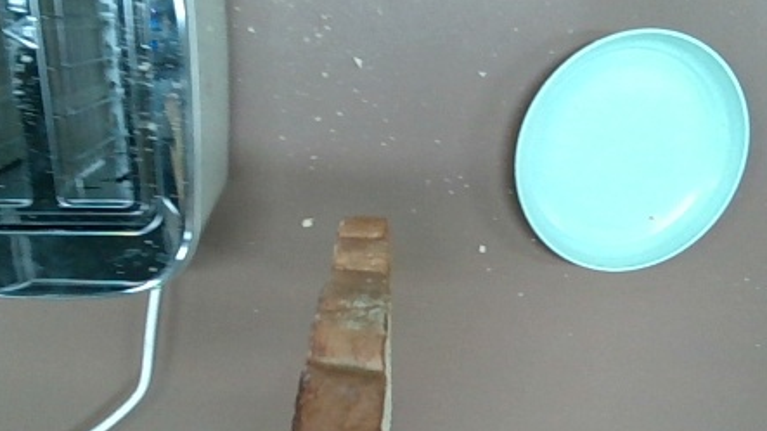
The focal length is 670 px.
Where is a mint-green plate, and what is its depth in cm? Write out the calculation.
Position in the image: (631, 158)
Endpoints: (632, 32), (632, 269)
Size in pixels = 269 - 32 = 237 px
True size: about 19.9 cm
Distance from the camera = focal length * true size / size in pixels = 670 * 19.9 / 237 = 56.3 cm
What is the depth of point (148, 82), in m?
0.332
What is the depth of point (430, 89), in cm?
52.9
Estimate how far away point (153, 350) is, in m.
0.577
